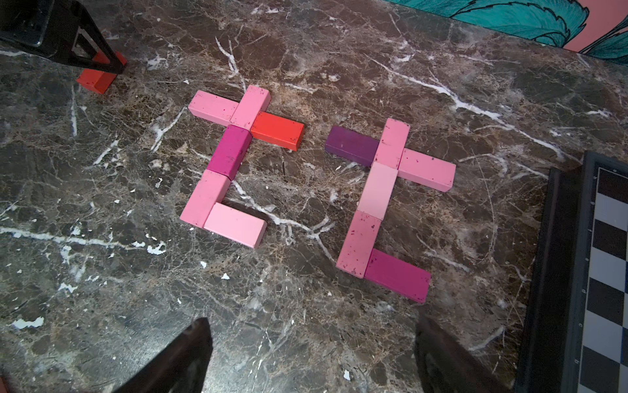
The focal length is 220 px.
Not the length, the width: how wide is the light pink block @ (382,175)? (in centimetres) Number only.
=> 3.0
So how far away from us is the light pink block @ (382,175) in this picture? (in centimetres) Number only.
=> 25.2
